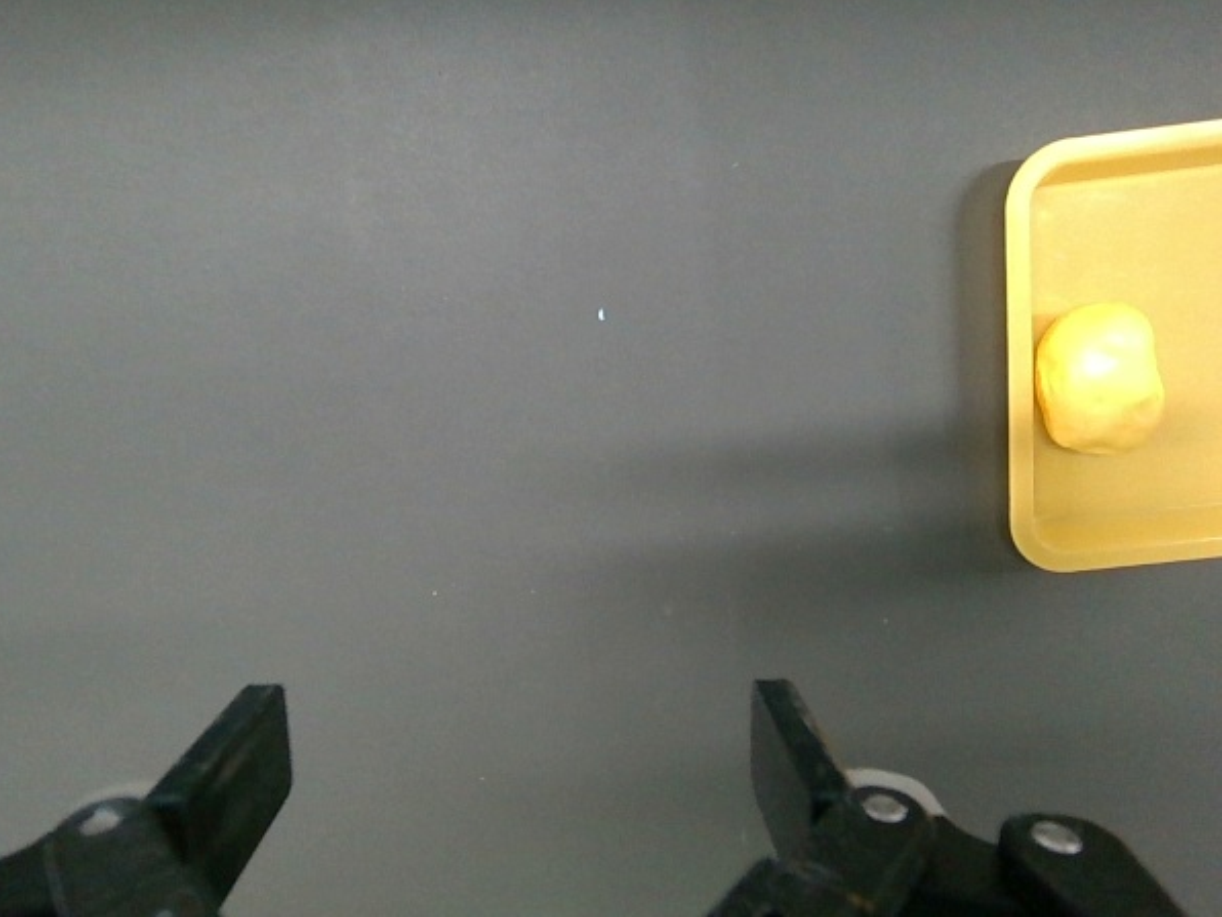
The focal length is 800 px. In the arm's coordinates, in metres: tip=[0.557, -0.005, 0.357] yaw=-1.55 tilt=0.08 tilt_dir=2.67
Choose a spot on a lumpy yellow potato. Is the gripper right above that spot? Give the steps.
Lumpy yellow potato: pixel (1095, 362)
Where the gripper would land: (578, 441)
Offset right in the image ≈ 0.299 m
Offset up in the image ≈ 0.051 m
Image right, in the arm's axes = (cos(yaw), sin(yaw)) = (cos(-1.55), sin(-1.55)) = (0.021, -1.000)
Image up, in the arm's axes = (-sin(yaw), cos(yaw)) = (1.000, 0.021)
Move = offset right × image right + offset up × image up = 0.299 × (0.021, -1.000) + 0.051 × (1.000, 0.021) = (0.057, -0.298) m
Goal = tip + move = (0.557, -0.005) + (0.057, -0.298) = (0.614, -0.303) m
Length of the move = √(0.057² + (-0.298)²) = 0.303 m
Lined up (within 0.02 m)? 0.303 ≥ 0.02, so no
